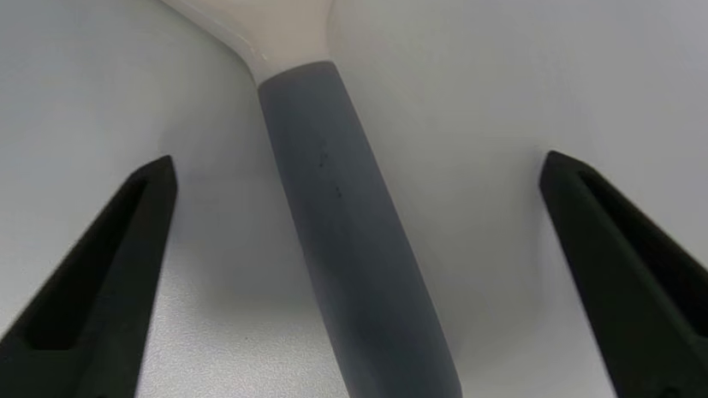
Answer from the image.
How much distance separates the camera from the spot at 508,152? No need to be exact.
13 cm
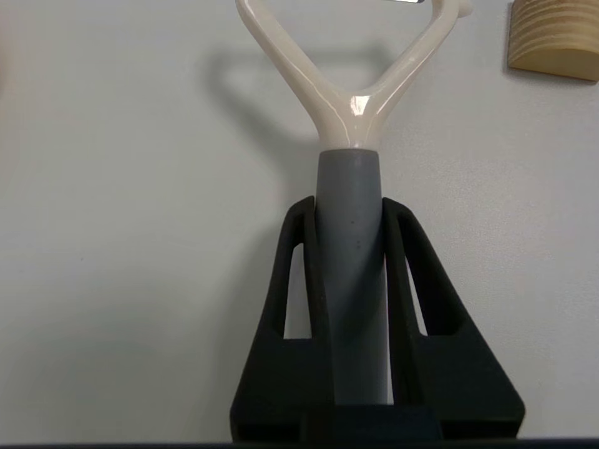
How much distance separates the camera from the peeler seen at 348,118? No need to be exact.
11 cm
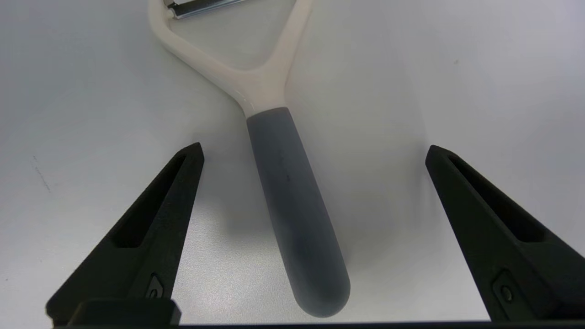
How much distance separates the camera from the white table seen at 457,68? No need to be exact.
13 cm
